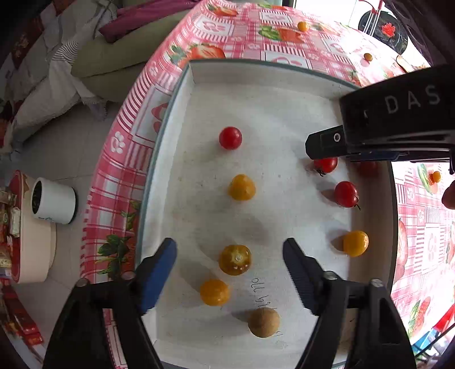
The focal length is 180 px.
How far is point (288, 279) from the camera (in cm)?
12.5
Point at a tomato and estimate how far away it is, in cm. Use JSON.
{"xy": [235, 260], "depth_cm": 11.6}
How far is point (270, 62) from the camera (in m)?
0.144
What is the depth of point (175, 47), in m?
0.167
